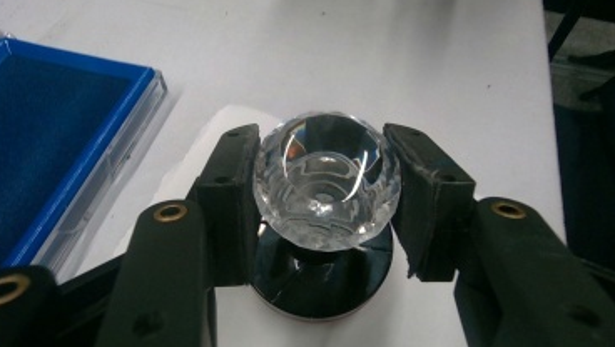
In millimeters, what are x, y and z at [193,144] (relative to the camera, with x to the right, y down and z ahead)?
(-53, -14, 168)

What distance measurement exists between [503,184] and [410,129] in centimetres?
7.8

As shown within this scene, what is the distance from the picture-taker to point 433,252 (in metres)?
0.086

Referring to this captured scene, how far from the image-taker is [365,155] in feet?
0.322

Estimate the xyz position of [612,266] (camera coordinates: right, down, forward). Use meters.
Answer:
(0.164, 0.050, 0.195)

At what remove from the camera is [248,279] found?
8.7 centimetres

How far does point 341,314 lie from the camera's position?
0.118 m

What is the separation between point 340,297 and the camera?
0.115 m

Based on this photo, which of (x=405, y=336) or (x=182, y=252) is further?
(x=405, y=336)

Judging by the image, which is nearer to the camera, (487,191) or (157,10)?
(487,191)

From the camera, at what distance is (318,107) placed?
0.182m

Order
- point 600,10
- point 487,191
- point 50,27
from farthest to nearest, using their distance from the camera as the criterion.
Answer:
1. point 600,10
2. point 50,27
3. point 487,191

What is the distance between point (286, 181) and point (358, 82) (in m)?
0.115

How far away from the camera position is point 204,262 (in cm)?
6.5

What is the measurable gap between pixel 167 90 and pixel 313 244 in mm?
134

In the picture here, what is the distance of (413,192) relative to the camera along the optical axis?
0.091 metres

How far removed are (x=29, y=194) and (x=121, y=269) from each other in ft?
0.350
